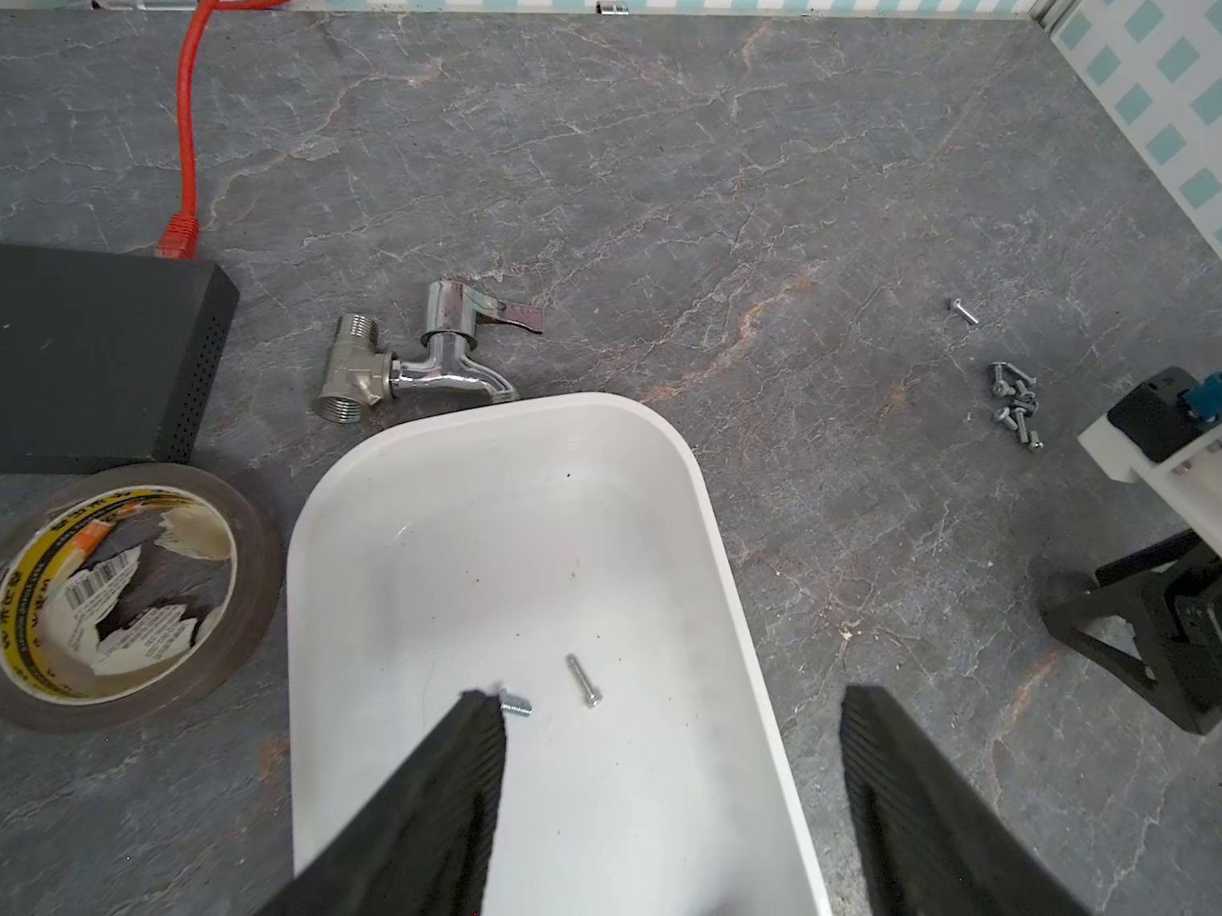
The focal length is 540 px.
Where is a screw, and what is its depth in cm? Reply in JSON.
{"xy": [590, 692], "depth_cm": 25.3}
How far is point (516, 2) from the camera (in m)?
0.469
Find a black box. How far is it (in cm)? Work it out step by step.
Location: (52, 356)
Edges: (56, 472), (60, 250)
Span in pixels = √((60 − 56)² + (472 − 250)²) = 222 px
True span ≈ 10.4 cm
Depth = focal length × true span / span in pixels = 540 × 10.4 / 222 = 25.3 cm
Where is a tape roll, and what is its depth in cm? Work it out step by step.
Location: (31, 685)
Edges: (91, 476), (149, 717)
Span in pixels = √((149 − 91)² + (717 − 476)²) = 248 px
True span ≈ 9.9 cm
Depth = focal length × true span / span in pixels = 540 × 9.9 / 248 = 21.6 cm
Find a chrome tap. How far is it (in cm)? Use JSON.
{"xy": [364, 373], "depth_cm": 27.2}
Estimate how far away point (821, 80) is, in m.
0.494
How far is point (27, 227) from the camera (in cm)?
28.6
